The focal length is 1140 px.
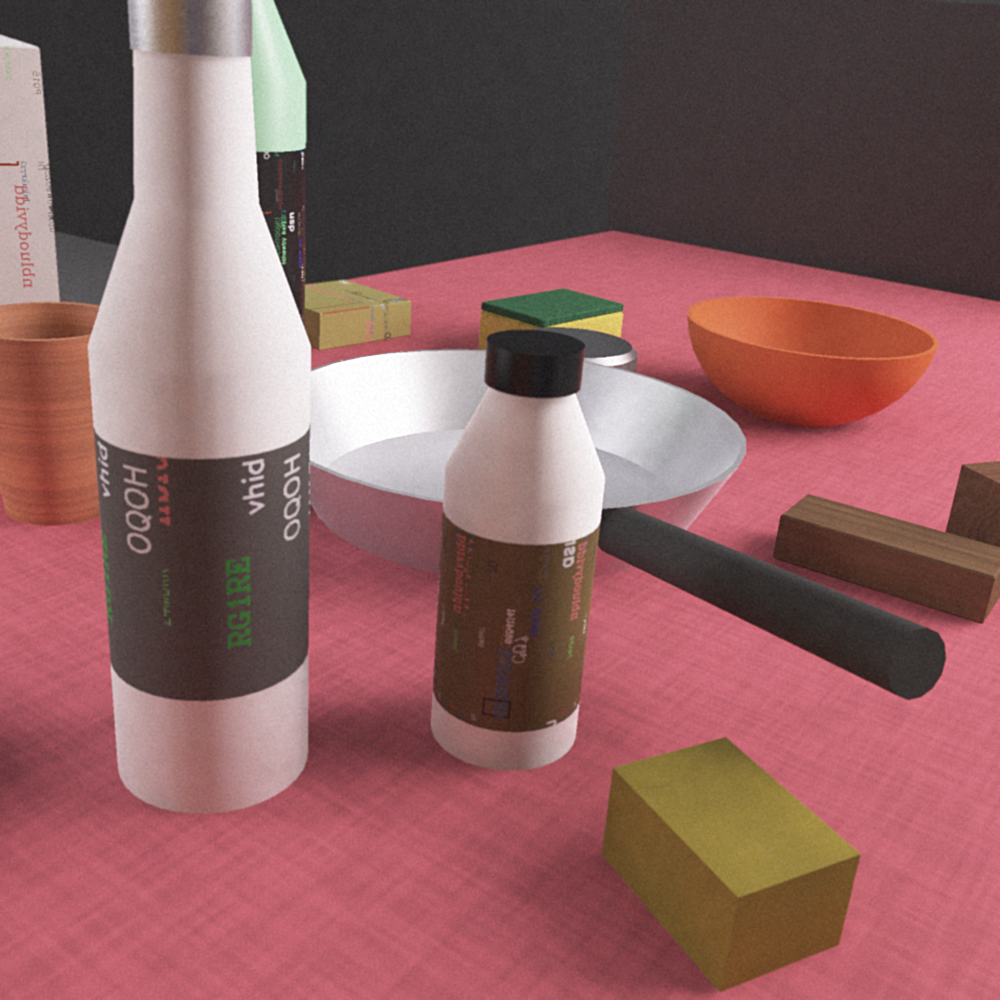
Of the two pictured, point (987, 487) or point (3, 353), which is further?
point (987, 487)

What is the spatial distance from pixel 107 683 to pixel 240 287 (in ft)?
0.587

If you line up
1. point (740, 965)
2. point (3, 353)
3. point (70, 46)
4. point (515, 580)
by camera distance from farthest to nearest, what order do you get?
point (70, 46) → point (3, 353) → point (515, 580) → point (740, 965)

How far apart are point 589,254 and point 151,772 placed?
98.5 centimetres

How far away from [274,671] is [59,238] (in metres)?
4.534

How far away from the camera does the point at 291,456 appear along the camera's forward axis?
12.52 inches

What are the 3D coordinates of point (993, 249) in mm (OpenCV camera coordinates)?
(497, -252, 1148)

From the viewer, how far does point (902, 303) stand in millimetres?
1117

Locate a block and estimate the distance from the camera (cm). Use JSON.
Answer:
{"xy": [728, 860], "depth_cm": 29.5}

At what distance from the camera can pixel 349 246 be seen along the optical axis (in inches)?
148.94

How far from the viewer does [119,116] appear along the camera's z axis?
4171 mm

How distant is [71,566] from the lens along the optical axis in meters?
0.486

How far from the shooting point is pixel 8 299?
1.898ft

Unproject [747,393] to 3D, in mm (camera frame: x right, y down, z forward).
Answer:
(155, -67, 714)

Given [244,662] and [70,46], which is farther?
[70,46]

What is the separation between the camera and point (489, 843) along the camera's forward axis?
1.120ft

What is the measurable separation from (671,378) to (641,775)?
524 mm

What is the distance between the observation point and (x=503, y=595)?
35.0 centimetres
